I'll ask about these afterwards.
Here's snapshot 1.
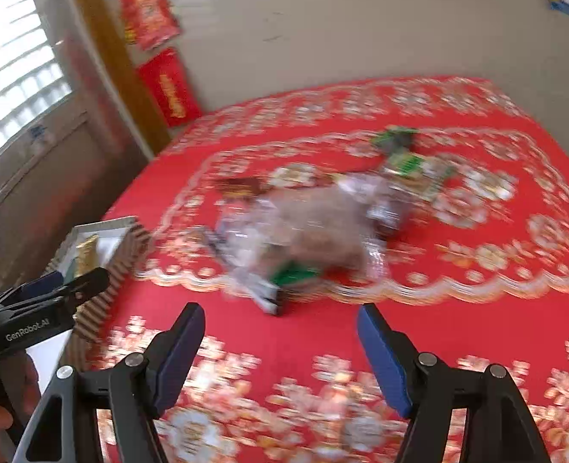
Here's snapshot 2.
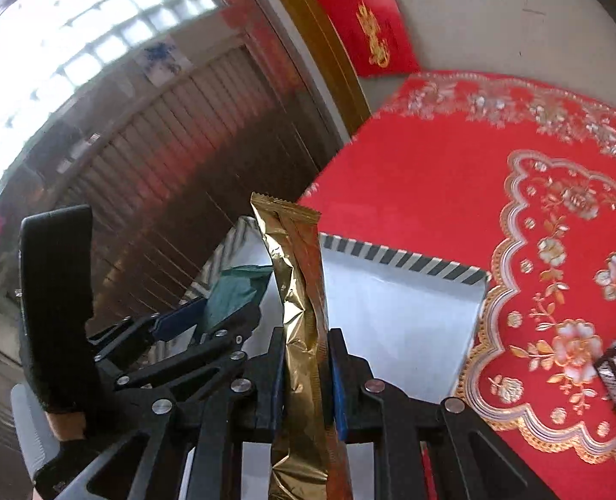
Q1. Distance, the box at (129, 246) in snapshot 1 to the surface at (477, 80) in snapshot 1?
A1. Going straight from the box at (129, 246) in snapshot 1 to the surface at (477, 80) in snapshot 1 covers 775 mm.

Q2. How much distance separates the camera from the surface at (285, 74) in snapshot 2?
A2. The surface at (285, 74) in snapshot 2 sits 475 mm from the camera.

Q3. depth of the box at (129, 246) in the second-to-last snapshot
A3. The distance between the lens and the box at (129, 246) in the second-to-last snapshot is 308 mm.

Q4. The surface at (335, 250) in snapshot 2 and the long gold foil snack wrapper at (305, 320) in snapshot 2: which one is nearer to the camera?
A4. When the surface at (335, 250) in snapshot 2 and the long gold foil snack wrapper at (305, 320) in snapshot 2 are compared by distance to the camera, the closer is the long gold foil snack wrapper at (305, 320) in snapshot 2.

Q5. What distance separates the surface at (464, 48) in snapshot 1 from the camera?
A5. The scene depth at the surface at (464, 48) in snapshot 1 is 408 mm.

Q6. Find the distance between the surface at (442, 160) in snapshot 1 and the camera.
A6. The surface at (442, 160) in snapshot 1 sits 273 mm from the camera.

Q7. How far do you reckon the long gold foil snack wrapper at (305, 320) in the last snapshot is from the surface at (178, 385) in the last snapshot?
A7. Between the long gold foil snack wrapper at (305, 320) in the last snapshot and the surface at (178, 385) in the last snapshot, the distance is 64 mm.

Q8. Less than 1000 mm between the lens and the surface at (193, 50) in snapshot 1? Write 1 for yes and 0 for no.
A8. 1

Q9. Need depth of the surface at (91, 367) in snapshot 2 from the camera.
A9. The camera is separated from the surface at (91, 367) in snapshot 2 by 62 mm.

